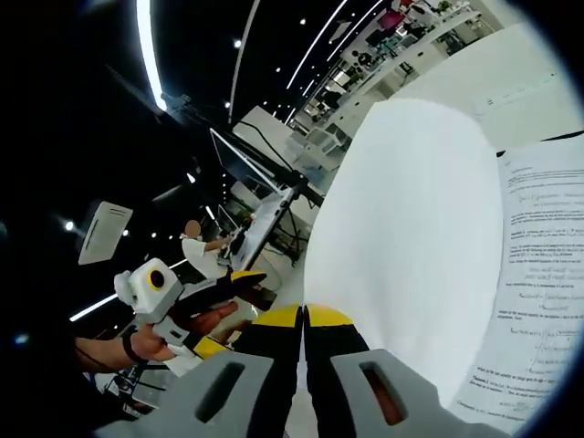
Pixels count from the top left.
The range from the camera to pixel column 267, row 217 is 19.2 inches.
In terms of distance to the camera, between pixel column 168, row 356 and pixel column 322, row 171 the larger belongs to pixel column 322, row 171.
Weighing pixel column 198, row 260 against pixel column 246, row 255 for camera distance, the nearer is pixel column 246, row 255.
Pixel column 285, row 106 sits 186.5 inches from the camera.
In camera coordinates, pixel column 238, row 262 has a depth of 20.0 inches.
